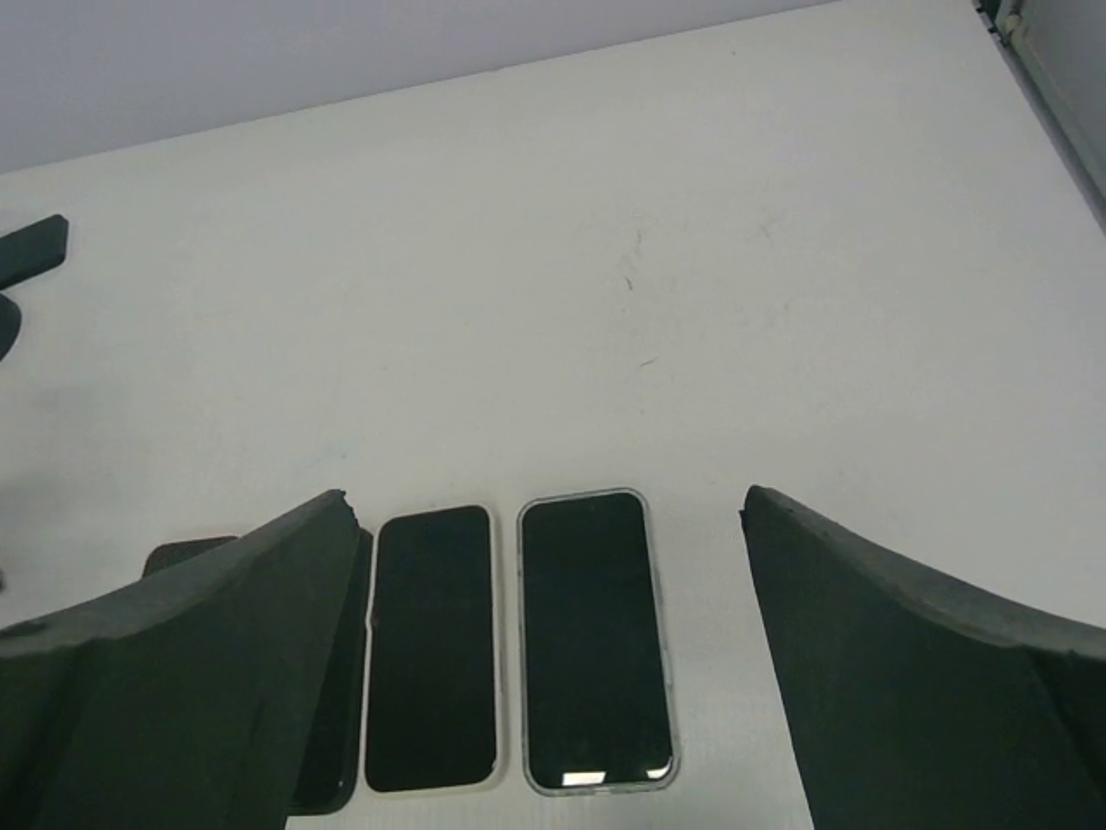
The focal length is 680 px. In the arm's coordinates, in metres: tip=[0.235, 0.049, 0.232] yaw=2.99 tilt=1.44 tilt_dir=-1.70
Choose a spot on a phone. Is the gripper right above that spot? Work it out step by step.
Phone: pixel (597, 716)
Spot straight below the gripper: (646, 683)
Error right in the picture: about -0.025 m
Error up in the picture: about -0.014 m
Picture right, in the arm's axes = (cos(yaw), sin(yaw)) = (cos(2.99), sin(2.99)) = (-0.989, 0.151)
Picture up, in the arm's axes = (-sin(yaw), cos(yaw)) = (-0.151, -0.989)
Move = error right * picture right + error up * picture up = -0.025 * (-0.989, 0.151) + (-0.014) * (-0.151, -0.989) = (0.027, 0.010) m
New position = tip + move = (0.235, 0.049) + (0.027, 0.010) = (0.262, 0.059) m
Distance to move = sqrt(0.027^2 + 0.010^2) = 0.029 m
Lined up (within 0.02 m)? 0.029 >= 0.02, so no
